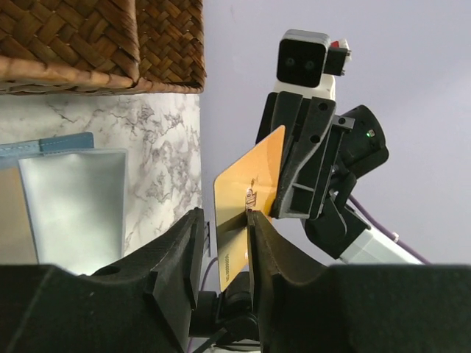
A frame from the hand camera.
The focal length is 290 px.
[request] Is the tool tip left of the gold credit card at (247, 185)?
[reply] Yes
